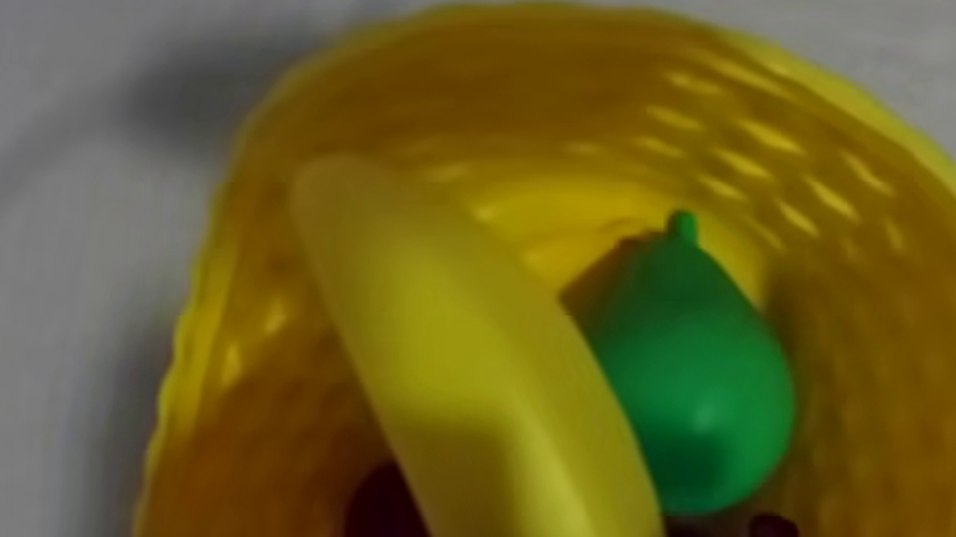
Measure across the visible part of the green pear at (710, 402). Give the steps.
True size ≈ 7.5 cm
Opposite edges: (638, 242), (750, 491)
Size in pixels = √((750 − 638)² + (491 − 242)²) = 273 px
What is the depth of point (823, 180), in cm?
18.3
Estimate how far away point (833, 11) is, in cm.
25.6
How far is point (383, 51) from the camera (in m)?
0.17
